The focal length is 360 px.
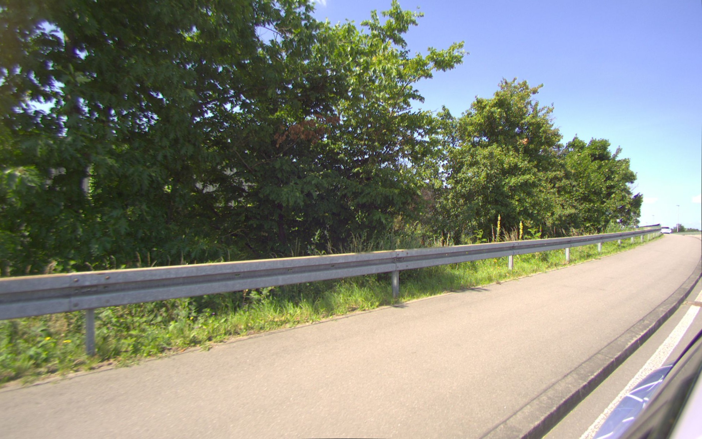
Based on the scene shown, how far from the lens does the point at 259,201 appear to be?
900 cm

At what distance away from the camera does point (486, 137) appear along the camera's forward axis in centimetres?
1514

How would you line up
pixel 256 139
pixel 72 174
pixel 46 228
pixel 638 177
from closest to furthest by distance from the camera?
pixel 46 228, pixel 72 174, pixel 256 139, pixel 638 177

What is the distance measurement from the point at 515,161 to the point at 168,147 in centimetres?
1200

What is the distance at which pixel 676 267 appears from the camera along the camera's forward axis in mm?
10580

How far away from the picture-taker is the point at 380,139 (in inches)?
417

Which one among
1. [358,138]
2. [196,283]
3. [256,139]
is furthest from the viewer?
[196,283]

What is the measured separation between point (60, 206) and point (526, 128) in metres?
15.2

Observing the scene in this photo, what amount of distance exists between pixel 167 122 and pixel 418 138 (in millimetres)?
6996

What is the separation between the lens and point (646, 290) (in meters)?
7.04

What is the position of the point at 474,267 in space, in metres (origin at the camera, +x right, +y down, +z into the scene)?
(2.91, 1.14, 8.28)

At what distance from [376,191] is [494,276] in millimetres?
3096

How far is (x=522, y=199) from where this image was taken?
13.5 meters

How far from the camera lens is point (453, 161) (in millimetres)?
13677

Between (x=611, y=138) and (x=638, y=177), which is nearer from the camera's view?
(x=611, y=138)

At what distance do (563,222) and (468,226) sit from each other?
27.7ft

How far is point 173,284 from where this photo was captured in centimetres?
1976

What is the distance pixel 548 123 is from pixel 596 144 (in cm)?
2499

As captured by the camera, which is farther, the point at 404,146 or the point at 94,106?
the point at 404,146

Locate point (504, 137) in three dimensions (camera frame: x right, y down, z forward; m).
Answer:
(6.28, -2.97, 14.39)

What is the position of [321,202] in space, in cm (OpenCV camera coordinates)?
(-64, -32, 940)

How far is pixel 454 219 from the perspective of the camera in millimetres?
14145

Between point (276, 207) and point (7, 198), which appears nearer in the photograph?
point (7, 198)
